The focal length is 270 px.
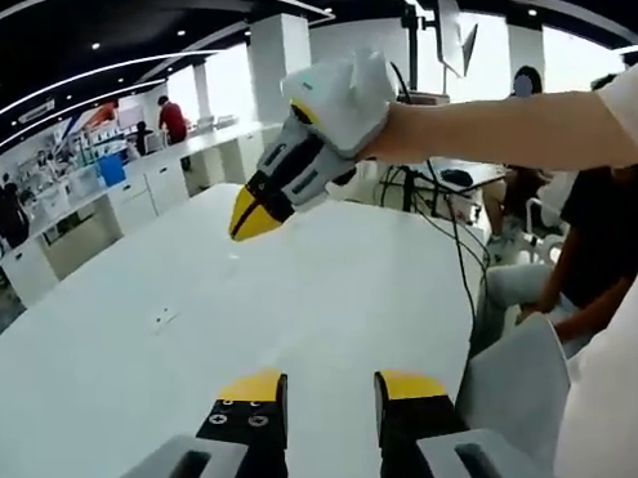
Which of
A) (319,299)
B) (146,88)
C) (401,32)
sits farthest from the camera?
(146,88)

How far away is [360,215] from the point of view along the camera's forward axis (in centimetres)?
86.6

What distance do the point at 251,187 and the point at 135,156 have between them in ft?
13.509

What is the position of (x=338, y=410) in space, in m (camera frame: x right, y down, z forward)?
(0.027, 0.254, 0.346)

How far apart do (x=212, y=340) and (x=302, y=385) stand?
20.4 centimetres

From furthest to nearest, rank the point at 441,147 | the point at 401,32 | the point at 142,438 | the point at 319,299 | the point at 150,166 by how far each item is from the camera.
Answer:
the point at 401,32
the point at 150,166
the point at 319,299
the point at 142,438
the point at 441,147

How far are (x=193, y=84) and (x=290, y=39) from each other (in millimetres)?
3081

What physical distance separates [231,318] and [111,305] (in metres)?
0.383

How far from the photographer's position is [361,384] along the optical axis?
381mm

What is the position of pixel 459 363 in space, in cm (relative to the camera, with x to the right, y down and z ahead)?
(23.8, 21.1, 38.3)

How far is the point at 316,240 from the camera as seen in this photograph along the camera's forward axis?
76.1cm

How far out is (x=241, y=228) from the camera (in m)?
0.249

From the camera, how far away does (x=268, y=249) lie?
0.739 meters

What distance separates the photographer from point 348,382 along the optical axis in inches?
15.30

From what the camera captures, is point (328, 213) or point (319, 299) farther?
point (328, 213)

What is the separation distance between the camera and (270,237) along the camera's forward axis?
2.597 feet

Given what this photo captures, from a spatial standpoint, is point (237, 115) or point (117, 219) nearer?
point (117, 219)

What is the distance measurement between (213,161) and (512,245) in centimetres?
332.6

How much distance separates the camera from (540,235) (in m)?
1.320

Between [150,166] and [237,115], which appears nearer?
[150,166]

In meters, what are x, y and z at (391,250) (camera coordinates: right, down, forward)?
(0.187, 0.030, 0.689)

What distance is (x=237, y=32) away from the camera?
13.239ft

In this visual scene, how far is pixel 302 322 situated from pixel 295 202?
0.331 m
